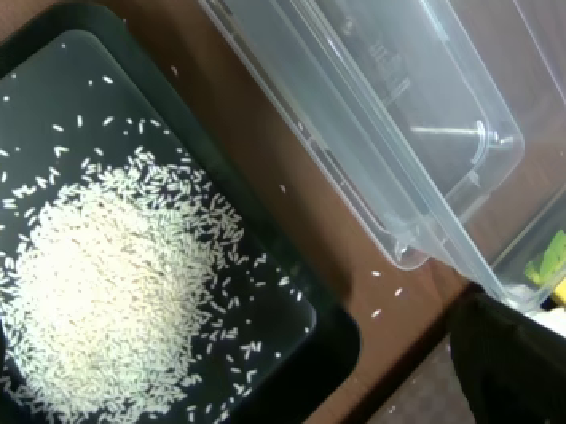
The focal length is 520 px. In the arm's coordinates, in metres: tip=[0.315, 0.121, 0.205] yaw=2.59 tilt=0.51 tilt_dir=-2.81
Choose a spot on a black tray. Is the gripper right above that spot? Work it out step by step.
Black tray: pixel (75, 45)
Spot straight below the gripper: (96, 174)
Gap right in the image: about -0.012 m
Gap up in the image: about 0.073 m
Image right, in the arm's axes = (cos(yaw), sin(yaw)) = (cos(2.59), sin(2.59)) = (-0.852, 0.524)
Image up, in the arm's axes = (-sin(yaw), cos(yaw)) = (-0.524, -0.852)
Move = gap right * image right + gap up * image up = -0.012 * (-0.852, 0.524) + 0.073 * (-0.524, -0.852) = (-0.028, -0.068) m
Target = tip + move = (0.315, 0.121) + (-0.028, -0.068) = (0.287, 0.053) m
Length of the move = sqrt((-0.028)^2 + (-0.068)^2) = 0.074 m
Lined up (within 0.02 m)? 0.074 >= 0.02, so no
